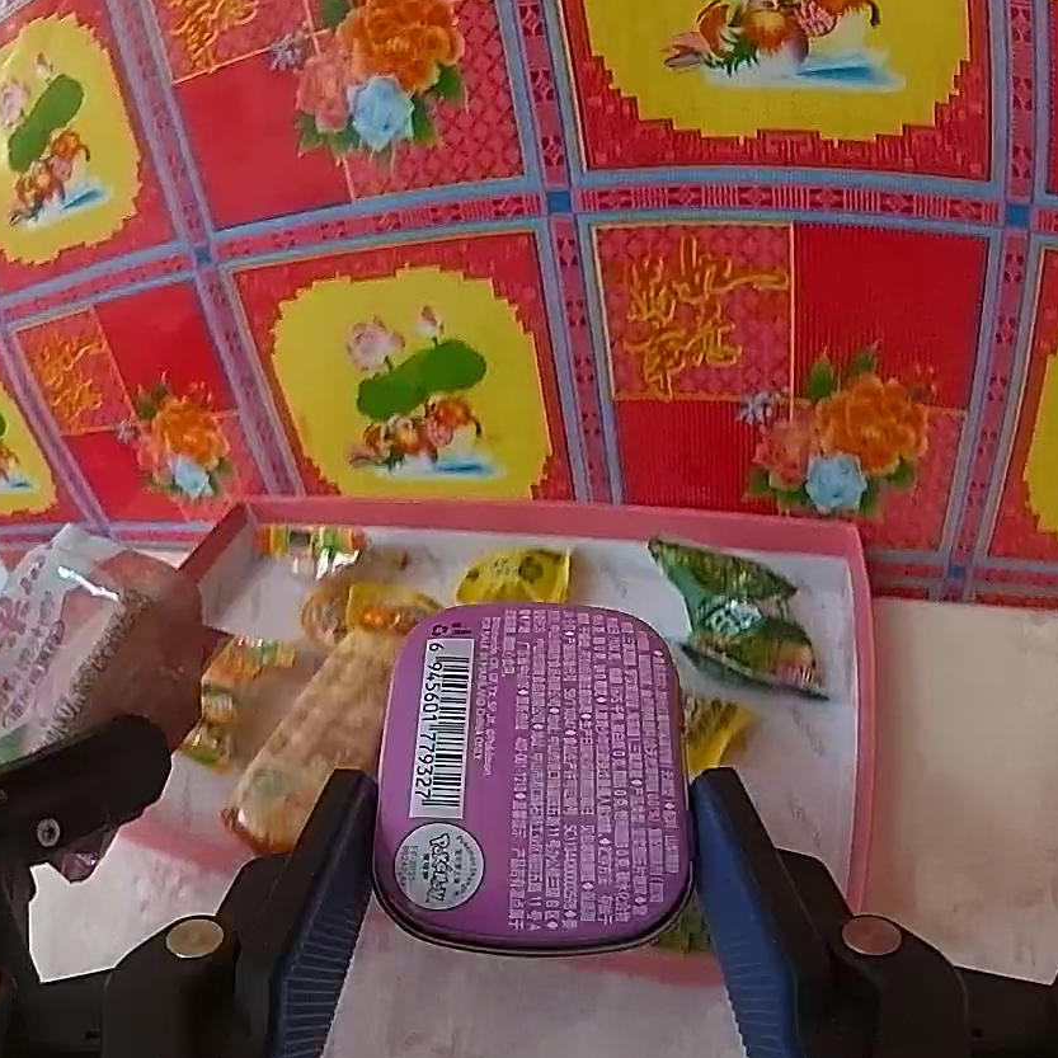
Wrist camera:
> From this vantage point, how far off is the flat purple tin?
114 mm.
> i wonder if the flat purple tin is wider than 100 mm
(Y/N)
N.
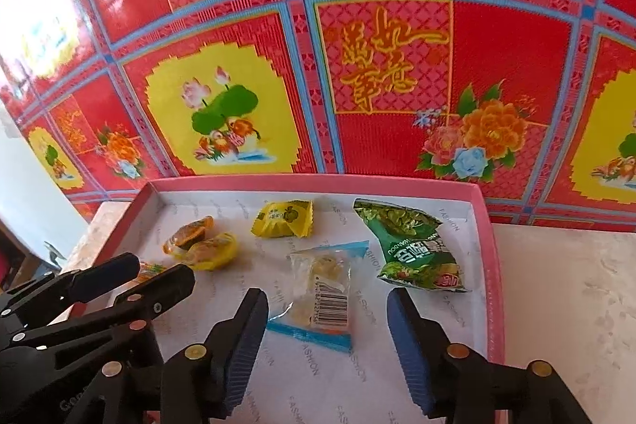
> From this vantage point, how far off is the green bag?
153 mm.
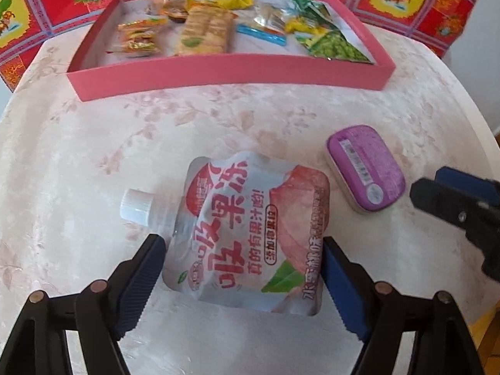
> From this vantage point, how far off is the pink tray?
164 mm.
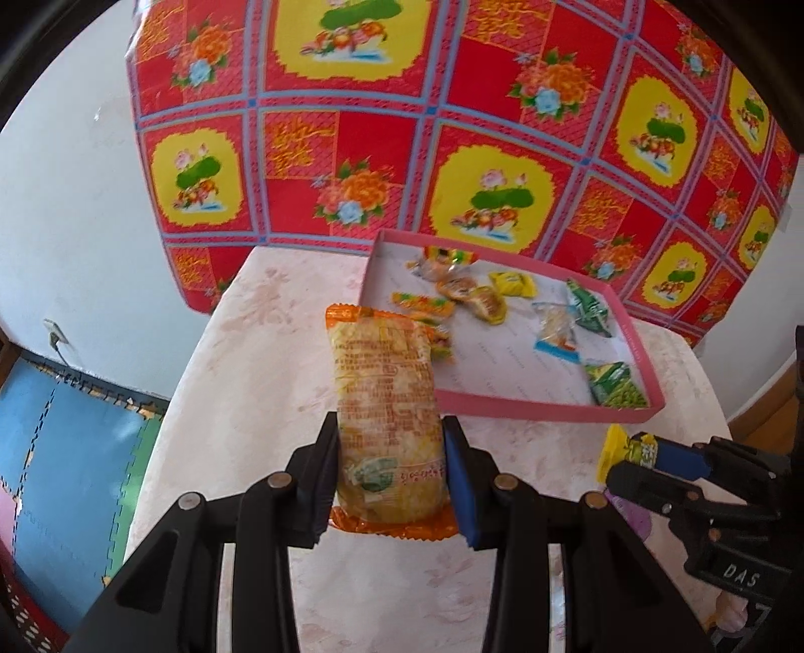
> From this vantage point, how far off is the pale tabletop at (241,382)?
190 mm.
